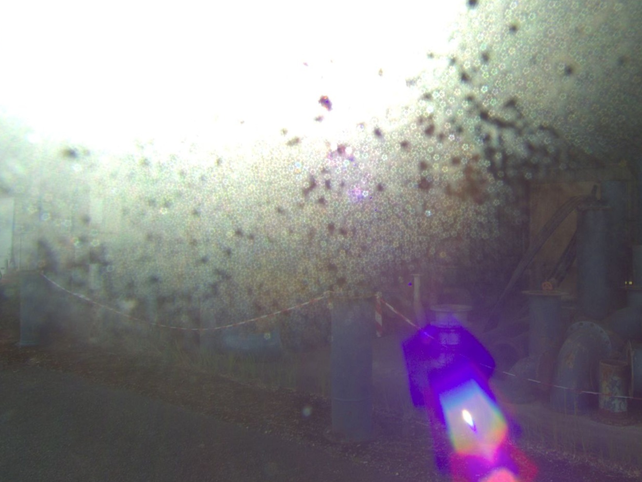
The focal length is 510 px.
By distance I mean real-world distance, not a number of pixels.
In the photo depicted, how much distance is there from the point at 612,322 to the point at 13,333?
8.25 m

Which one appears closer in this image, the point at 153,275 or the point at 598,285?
the point at 598,285

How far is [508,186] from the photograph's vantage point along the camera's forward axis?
18.1m

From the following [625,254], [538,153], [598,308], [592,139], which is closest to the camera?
[598,308]

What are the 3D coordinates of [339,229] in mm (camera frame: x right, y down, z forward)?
(637, -379, 16606)

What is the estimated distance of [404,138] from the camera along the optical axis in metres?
15.7

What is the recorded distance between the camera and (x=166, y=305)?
375 inches

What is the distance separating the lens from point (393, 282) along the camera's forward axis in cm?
942

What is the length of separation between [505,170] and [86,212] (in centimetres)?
1353

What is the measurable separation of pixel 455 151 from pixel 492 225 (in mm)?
3703

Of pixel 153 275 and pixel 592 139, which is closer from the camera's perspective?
pixel 153 275

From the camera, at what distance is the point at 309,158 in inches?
773

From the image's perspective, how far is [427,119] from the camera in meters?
13.7

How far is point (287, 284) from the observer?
731 cm

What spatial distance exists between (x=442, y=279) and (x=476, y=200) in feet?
31.2

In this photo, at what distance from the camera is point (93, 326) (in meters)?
7.66

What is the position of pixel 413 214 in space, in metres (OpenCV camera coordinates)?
(3.86, -1.05, 20.78)

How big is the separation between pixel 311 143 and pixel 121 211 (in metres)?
7.34

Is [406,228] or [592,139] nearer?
[592,139]

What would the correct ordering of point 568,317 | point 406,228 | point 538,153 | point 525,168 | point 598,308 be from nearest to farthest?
point 568,317 < point 598,308 < point 538,153 < point 525,168 < point 406,228

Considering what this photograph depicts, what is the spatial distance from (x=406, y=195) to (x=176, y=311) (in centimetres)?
1432

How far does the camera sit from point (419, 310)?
8344 mm

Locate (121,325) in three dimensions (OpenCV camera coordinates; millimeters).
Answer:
(-2845, 1170, 7759)
